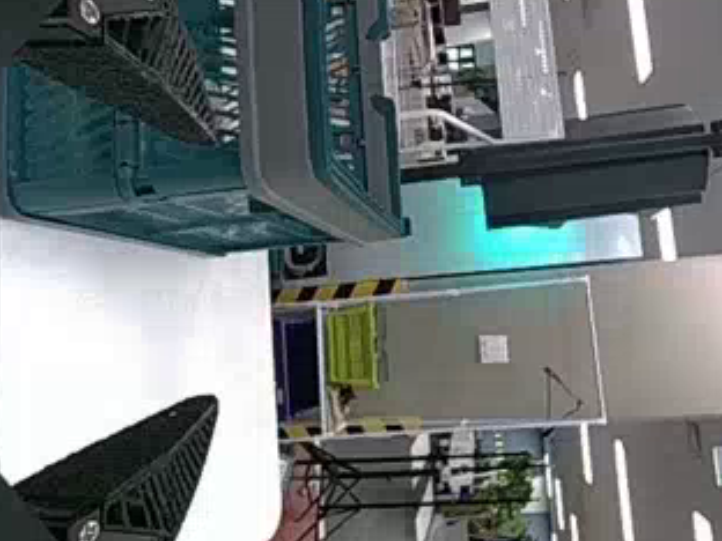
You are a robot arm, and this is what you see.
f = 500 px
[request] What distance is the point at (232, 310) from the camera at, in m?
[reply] Roughly 0.71 m from the viewpoint.
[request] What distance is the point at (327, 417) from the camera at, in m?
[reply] Roughly 2.04 m from the viewpoint.
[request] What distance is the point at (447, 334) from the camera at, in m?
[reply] Roughly 2.29 m from the viewpoint.
